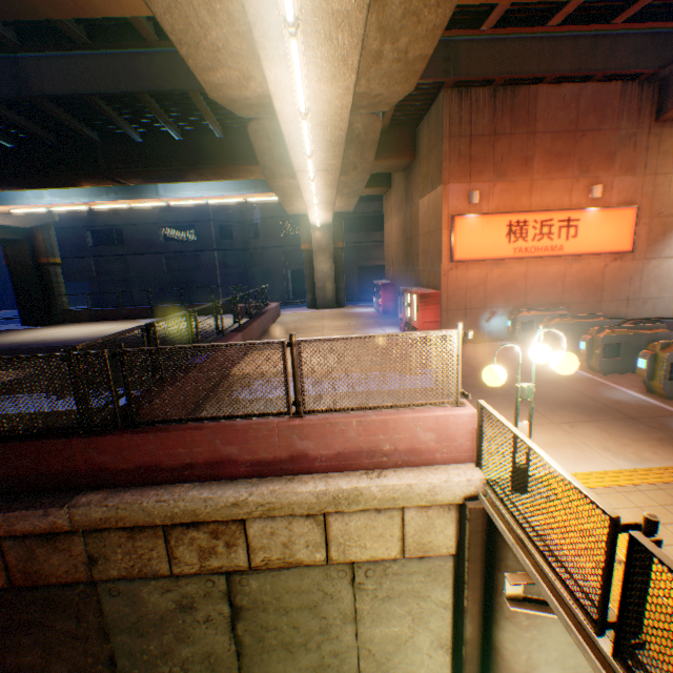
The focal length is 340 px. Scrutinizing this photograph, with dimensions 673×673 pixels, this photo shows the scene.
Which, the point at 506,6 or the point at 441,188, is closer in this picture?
the point at 506,6

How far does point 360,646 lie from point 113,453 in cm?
516

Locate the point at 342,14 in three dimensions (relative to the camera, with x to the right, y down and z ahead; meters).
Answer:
(0.07, -3.96, 4.13)

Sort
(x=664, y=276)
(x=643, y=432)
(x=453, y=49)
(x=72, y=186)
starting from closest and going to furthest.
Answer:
(x=643, y=432)
(x=453, y=49)
(x=664, y=276)
(x=72, y=186)

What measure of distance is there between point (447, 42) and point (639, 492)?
44.5 feet

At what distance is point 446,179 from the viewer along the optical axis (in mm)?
11914

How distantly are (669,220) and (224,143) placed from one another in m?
17.8

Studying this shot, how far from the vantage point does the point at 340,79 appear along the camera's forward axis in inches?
219

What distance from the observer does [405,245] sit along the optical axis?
58.2 ft

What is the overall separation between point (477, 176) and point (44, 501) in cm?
1416

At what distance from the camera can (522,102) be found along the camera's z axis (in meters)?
11.5

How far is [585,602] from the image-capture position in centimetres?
321

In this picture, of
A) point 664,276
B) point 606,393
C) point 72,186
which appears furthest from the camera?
point 72,186

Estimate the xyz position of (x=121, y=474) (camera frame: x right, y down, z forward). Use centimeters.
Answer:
(-324, 209, 507)

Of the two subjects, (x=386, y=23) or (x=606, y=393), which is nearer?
(x=386, y=23)

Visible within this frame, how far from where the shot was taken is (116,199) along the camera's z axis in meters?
19.9

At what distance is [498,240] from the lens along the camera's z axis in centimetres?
1221

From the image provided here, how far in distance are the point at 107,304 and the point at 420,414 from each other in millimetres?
46312

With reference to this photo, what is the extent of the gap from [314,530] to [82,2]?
9.33m

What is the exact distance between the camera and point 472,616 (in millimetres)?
5238

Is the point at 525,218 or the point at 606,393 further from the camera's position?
the point at 525,218

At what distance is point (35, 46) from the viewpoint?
28.7 feet

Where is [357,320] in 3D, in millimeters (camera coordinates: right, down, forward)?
(1219, -969, 20000)
